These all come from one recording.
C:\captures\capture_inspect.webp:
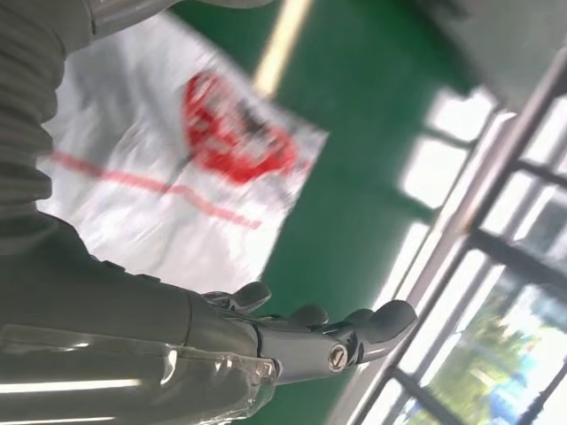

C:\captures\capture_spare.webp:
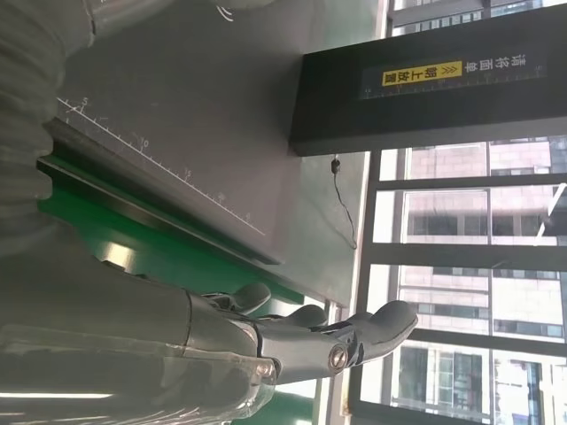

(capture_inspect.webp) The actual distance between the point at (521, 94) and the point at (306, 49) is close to 0.451 m.
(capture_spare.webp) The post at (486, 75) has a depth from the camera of 0.397 m.
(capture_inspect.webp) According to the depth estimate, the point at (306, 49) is 0.344 m from the camera.
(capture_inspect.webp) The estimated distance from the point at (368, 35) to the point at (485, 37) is 0.169 m.
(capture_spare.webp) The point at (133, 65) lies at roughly 0.280 m from the camera.
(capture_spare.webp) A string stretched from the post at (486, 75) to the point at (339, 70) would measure 0.179 m.
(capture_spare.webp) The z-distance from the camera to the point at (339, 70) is 0.494 m.
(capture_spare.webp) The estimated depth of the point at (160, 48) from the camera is 0.304 m.
